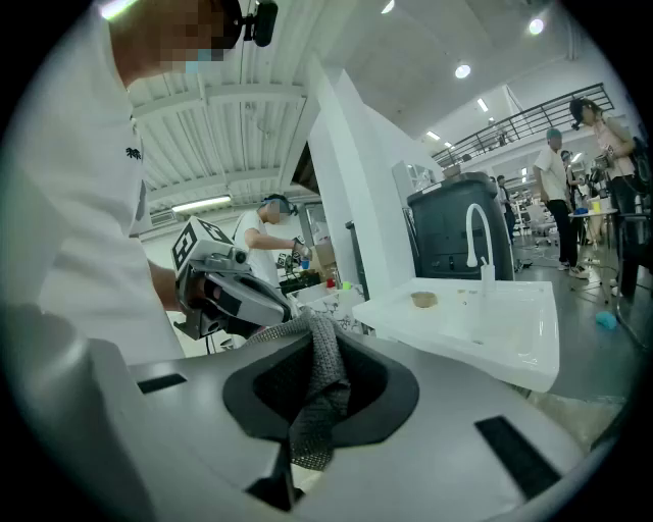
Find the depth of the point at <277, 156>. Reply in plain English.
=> Looking through the camera, the point at <277, 156> is about 2.39 m away.
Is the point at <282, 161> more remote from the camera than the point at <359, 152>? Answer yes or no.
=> yes
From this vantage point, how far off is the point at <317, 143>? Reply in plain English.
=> The estimated depth of the point at <317, 143> from the camera is 1.68 m.
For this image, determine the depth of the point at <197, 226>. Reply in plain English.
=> The camera is separated from the point at <197, 226> by 0.16 m.
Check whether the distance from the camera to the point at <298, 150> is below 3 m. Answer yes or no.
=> yes
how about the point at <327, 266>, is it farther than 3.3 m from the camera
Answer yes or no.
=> no
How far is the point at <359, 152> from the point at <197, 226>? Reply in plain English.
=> Measured in 3D, the distance from the point at <359, 152> to the point at <197, 226> is 0.92 m.
